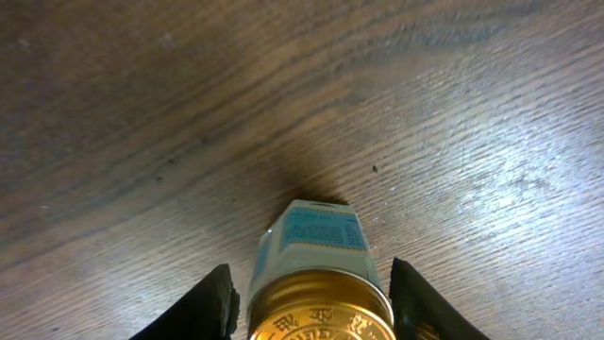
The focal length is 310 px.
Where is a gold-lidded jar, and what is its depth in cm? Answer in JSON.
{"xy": [319, 303], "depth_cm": 6.6}
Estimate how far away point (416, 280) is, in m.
0.08
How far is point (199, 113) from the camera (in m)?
0.11
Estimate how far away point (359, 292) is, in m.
0.07
